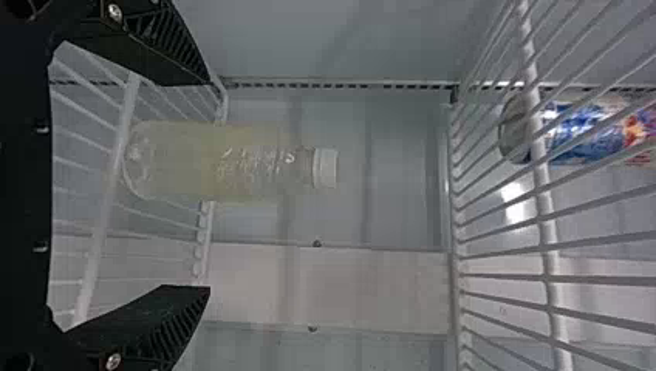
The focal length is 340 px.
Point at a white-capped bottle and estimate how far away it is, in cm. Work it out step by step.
Position in the image: (232, 163)
Edges: (229, 199), (232, 124)
Size in pixels = sqrt((232 - 229)**2 + (199 - 124)**2) = 75 px
Physical size ~ 5.4 cm
Depth = focal length * physical size / size in pixels = 340 * 5.4 / 75 = 24.5 cm
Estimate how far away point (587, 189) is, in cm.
39.6
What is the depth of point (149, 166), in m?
0.239
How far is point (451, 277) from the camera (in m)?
0.357
